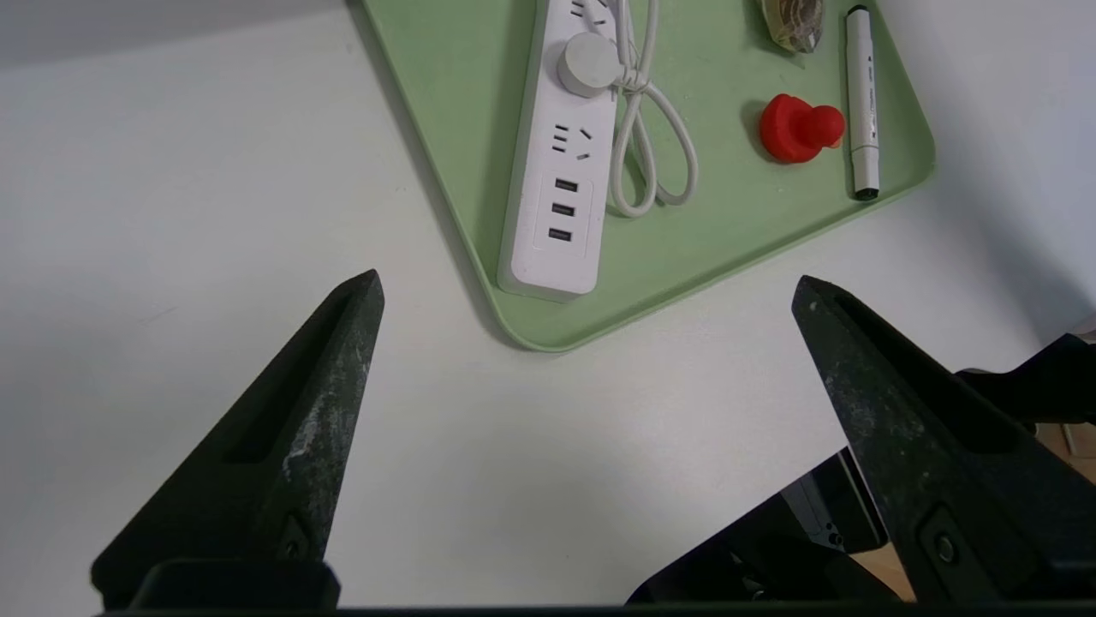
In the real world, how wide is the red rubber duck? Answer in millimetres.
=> 51 mm
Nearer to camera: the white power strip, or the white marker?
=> The white power strip
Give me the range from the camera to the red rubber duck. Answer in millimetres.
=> 365 mm
